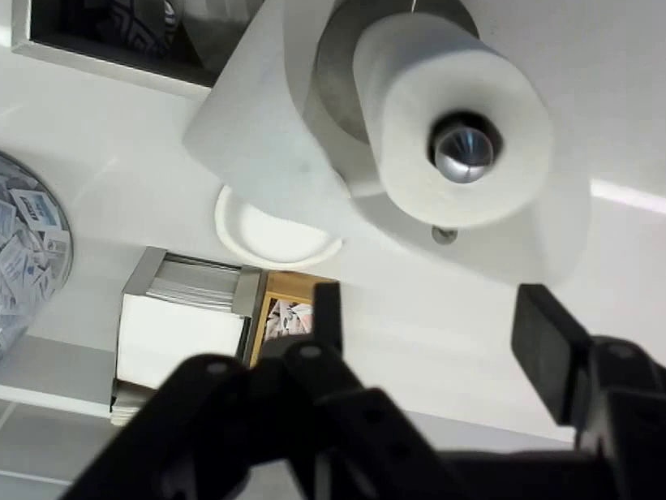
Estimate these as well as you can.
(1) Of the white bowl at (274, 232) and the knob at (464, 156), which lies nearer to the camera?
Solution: The knob
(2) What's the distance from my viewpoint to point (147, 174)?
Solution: 0.664 m
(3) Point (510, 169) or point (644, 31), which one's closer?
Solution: Point (510, 169)
